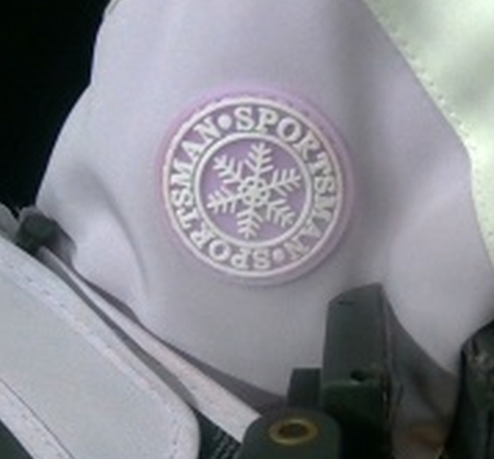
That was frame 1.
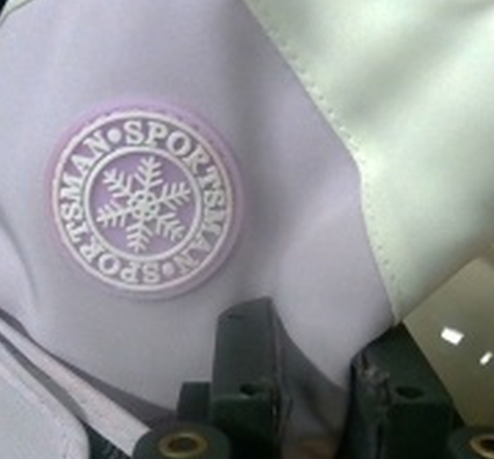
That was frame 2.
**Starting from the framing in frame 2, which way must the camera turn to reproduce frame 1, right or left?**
left

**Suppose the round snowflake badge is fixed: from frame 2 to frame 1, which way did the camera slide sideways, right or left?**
left

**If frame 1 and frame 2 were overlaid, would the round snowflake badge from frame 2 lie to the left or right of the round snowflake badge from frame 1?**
left

